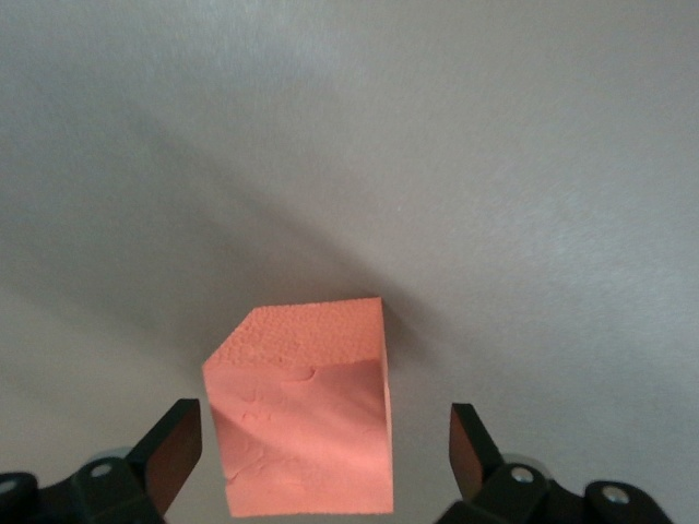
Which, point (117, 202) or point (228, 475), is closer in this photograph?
point (228, 475)

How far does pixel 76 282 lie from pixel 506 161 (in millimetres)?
200

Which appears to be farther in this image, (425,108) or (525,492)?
(425,108)

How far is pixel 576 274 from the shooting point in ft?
0.584

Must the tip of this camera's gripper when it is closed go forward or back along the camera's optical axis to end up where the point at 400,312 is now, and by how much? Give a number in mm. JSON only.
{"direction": "forward", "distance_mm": 24}

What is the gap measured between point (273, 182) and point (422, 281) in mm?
77

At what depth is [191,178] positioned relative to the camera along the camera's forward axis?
0.183m

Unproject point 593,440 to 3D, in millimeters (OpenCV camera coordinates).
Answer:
(111, 80, 194)

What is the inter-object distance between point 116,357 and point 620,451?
243 millimetres

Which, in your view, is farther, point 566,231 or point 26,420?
point 26,420

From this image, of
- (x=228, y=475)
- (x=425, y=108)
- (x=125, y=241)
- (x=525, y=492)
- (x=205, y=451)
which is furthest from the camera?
(x=205, y=451)

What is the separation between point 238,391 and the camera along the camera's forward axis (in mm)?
136

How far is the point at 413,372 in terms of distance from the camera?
0.194 metres

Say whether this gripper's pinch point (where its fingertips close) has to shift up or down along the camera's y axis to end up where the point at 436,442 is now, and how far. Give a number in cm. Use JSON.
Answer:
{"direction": "down", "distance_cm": 2.1}

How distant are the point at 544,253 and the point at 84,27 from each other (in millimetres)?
212

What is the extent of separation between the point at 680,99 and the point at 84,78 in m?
0.239

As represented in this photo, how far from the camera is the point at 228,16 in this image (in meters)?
0.167

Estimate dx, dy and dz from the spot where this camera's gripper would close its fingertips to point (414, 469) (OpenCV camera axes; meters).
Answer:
(0.040, 0.037, 0.040)

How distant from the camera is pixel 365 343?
0.144 m

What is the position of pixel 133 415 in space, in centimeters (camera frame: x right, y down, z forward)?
(-11.0, 7.5, 21.1)

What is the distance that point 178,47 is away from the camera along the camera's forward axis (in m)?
0.171

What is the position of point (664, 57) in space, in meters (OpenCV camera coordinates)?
(0.117, -0.079, 0.158)

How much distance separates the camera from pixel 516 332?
18.6cm

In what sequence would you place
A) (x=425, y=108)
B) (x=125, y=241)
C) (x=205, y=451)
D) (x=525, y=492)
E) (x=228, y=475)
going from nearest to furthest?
(x=525, y=492) < (x=228, y=475) < (x=425, y=108) < (x=125, y=241) < (x=205, y=451)

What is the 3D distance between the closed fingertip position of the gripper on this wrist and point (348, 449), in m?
0.028

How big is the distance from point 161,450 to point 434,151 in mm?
143

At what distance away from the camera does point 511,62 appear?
0.534 feet
